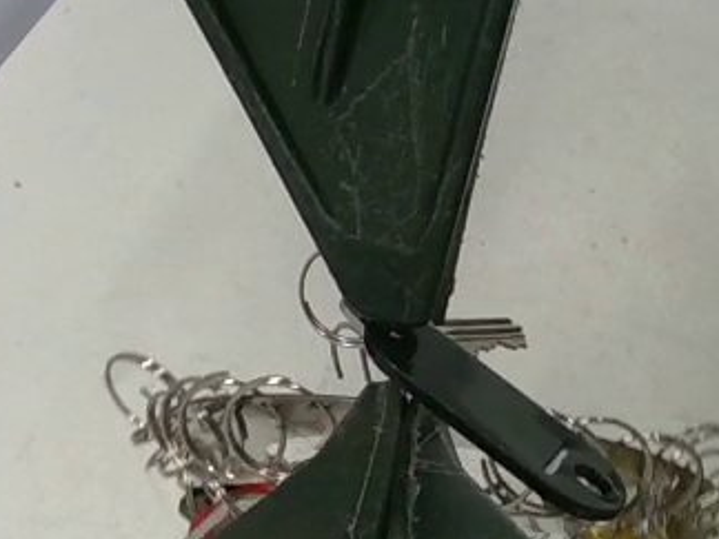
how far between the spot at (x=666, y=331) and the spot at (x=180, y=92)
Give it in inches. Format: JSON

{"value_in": 15.0}

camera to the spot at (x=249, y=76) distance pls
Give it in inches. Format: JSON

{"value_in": 5.1}

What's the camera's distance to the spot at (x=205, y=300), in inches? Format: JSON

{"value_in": 21.4}

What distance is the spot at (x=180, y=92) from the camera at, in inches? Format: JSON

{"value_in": 25.3}

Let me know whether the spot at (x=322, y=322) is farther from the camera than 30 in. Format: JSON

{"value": false}

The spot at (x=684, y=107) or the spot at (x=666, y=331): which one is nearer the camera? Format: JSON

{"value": "spot at (x=666, y=331)"}

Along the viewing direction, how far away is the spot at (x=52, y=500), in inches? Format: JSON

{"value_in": 19.7}

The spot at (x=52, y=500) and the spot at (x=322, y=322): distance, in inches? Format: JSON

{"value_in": 7.2}

